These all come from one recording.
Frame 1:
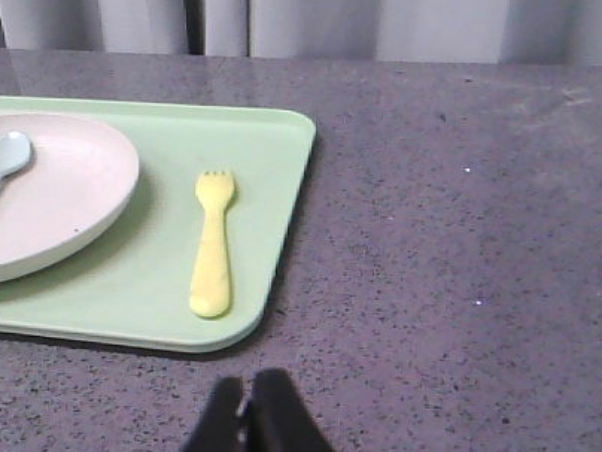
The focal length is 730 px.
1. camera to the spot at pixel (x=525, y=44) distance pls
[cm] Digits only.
67.2
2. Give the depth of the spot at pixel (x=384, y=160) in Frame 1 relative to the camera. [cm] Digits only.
53.4
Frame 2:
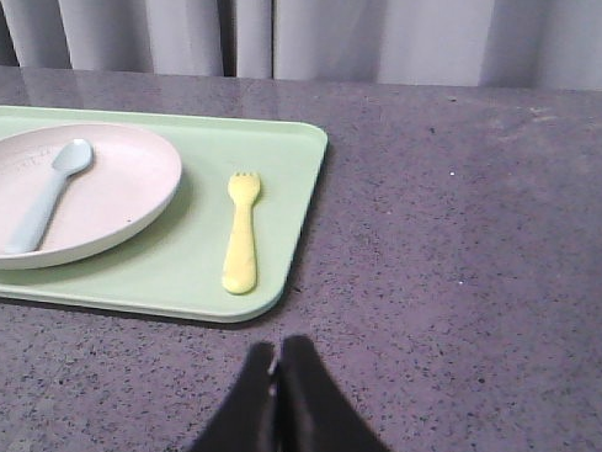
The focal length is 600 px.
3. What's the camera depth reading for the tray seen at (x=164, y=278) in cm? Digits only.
40.9
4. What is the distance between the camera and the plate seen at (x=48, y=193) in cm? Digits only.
47.9
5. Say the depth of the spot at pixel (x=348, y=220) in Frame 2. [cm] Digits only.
46.5
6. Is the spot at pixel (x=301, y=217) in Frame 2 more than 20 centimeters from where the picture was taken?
Yes
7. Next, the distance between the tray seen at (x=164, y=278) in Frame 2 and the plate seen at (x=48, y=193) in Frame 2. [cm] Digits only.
14.3
